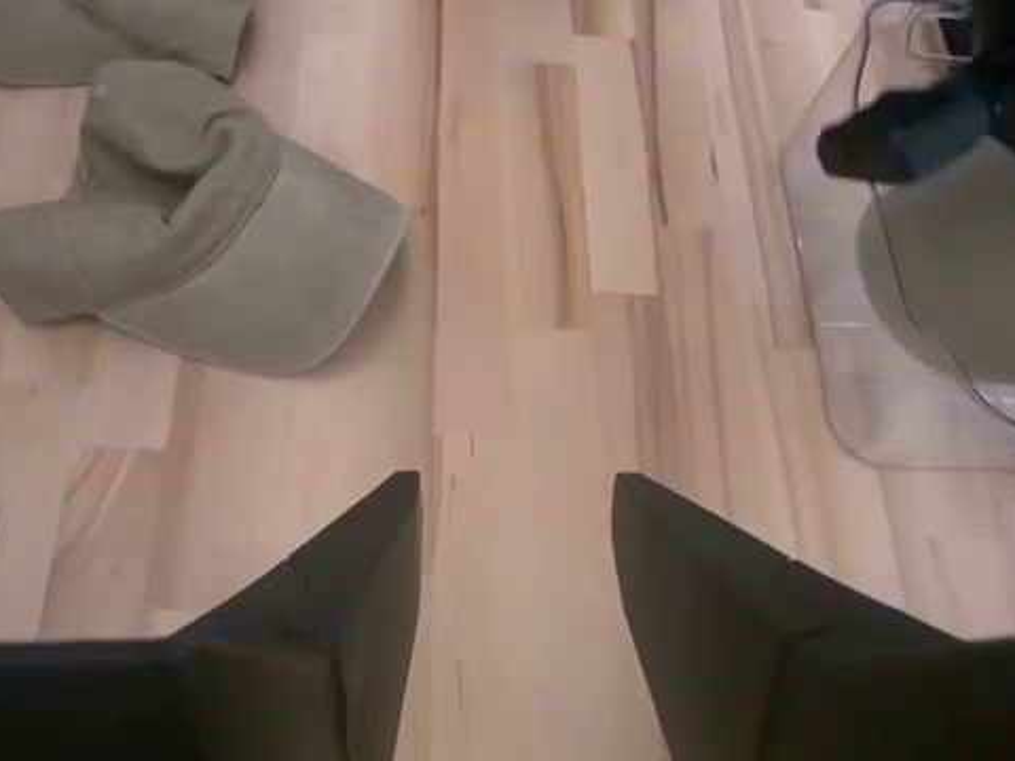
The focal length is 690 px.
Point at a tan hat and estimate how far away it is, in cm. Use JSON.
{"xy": [214, 242], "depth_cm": 34.4}
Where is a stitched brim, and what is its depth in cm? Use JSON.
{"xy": [261, 316], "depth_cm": 35.4}
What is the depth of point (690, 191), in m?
0.45
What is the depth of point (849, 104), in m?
0.48
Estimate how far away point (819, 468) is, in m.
0.39
